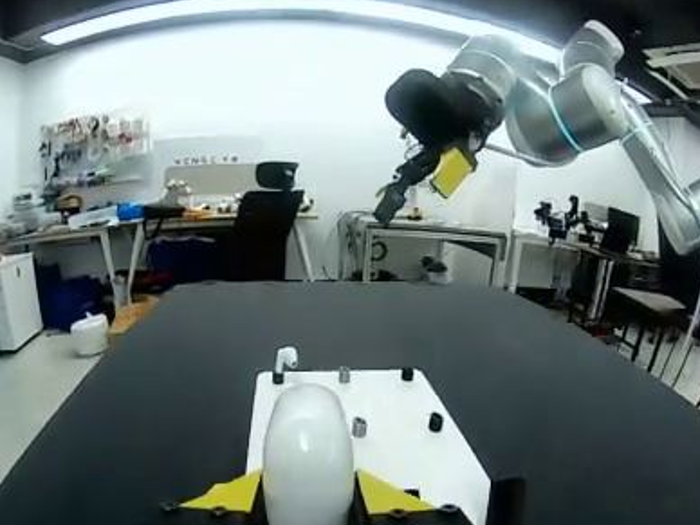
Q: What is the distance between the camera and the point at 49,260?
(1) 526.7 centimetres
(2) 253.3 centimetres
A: 2
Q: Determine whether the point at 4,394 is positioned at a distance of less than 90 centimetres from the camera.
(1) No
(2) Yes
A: 1
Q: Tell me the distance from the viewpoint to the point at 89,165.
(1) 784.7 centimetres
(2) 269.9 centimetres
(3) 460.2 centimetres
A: 2
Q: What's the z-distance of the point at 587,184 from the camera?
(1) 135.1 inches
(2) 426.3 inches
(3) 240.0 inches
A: 1
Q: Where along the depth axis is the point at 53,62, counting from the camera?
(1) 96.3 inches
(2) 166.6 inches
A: 1
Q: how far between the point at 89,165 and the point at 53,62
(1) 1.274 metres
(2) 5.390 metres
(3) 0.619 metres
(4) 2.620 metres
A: 1
